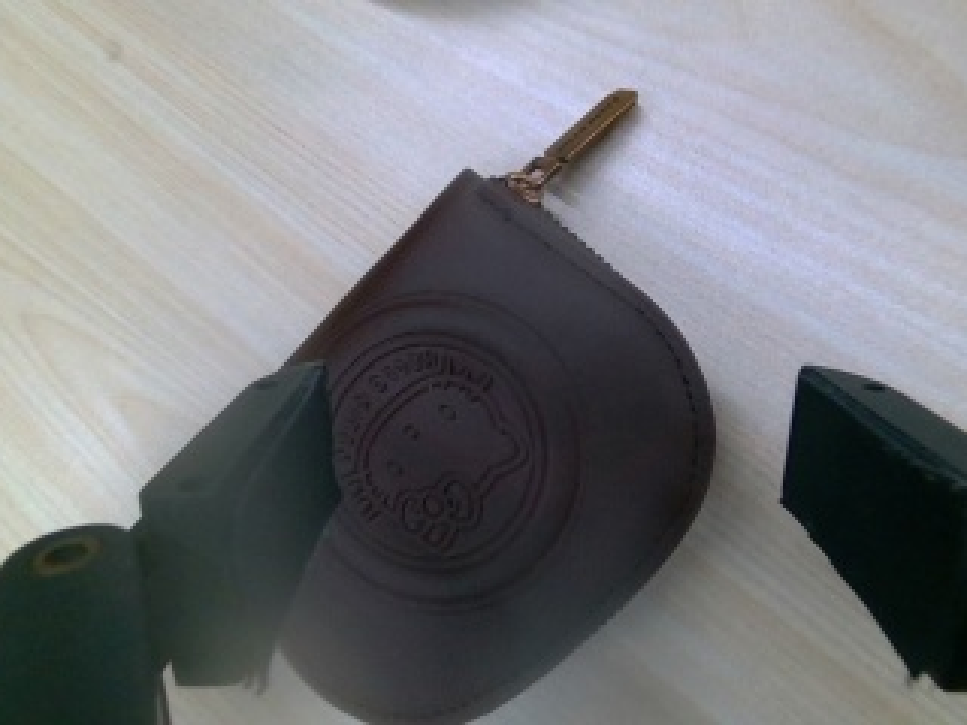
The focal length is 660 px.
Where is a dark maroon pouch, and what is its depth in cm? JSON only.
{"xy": [527, 421], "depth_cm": 12.7}
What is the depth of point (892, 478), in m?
0.075
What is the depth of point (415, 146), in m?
0.160
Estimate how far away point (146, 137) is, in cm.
18.0
